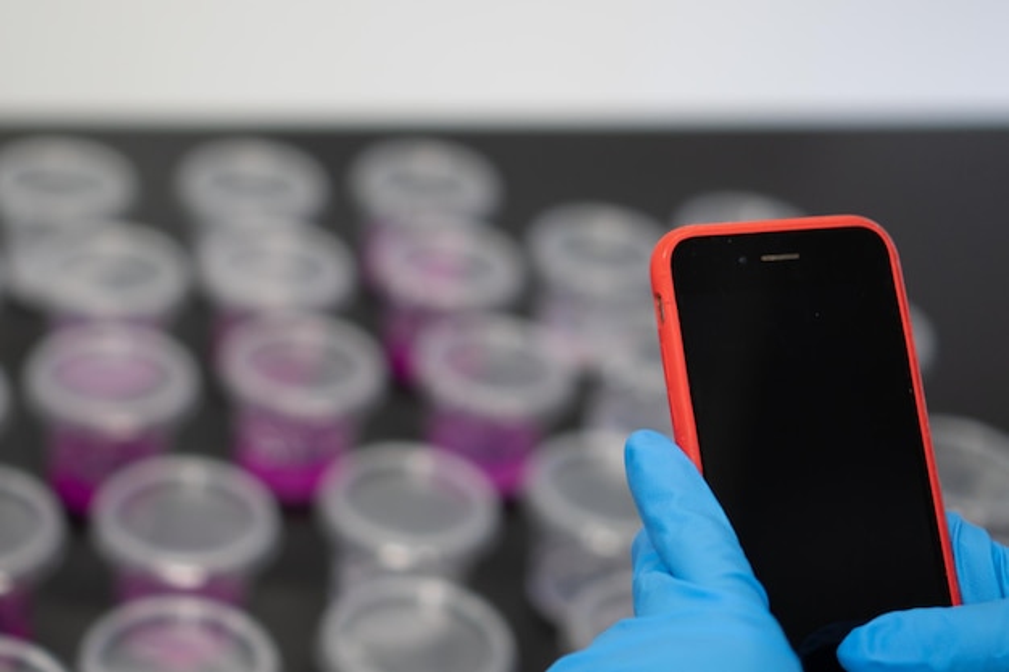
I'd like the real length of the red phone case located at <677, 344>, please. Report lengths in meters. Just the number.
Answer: 0.128
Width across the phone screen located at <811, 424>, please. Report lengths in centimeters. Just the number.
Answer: 6.4
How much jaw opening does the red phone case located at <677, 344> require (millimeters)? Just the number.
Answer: 84
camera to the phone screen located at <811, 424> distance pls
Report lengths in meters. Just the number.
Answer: 0.673
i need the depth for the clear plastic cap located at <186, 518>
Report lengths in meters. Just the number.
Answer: 0.901
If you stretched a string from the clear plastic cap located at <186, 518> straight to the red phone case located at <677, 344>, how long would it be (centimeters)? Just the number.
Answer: 30.9
